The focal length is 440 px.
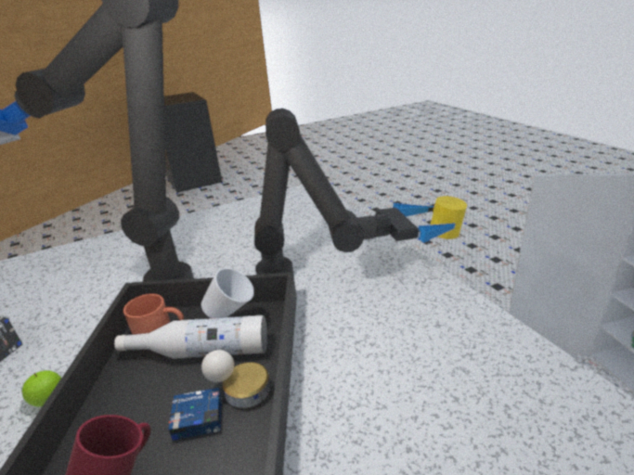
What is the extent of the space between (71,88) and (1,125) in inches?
8.81

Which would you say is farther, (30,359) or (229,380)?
(30,359)

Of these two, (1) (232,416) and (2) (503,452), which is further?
(1) (232,416)

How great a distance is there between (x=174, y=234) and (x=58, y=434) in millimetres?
753

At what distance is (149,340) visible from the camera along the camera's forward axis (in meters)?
0.897

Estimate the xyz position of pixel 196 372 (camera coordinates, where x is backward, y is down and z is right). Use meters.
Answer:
(-0.879, 0.271, -0.240)

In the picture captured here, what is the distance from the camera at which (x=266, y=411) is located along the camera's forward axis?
30.70 inches

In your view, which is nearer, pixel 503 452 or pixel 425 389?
pixel 503 452

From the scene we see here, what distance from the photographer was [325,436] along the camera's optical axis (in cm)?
72.7

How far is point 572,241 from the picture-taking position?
1624 mm

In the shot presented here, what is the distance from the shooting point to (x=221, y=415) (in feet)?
2.565

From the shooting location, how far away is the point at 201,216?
152.9 centimetres

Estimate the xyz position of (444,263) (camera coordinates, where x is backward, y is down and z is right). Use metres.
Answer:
(-2.615, 0.157, 0.776)

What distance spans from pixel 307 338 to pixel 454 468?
15.54 inches

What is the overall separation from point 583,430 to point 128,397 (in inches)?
31.84

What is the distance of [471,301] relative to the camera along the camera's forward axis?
1009 millimetres

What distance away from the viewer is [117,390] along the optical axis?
85.6 centimetres
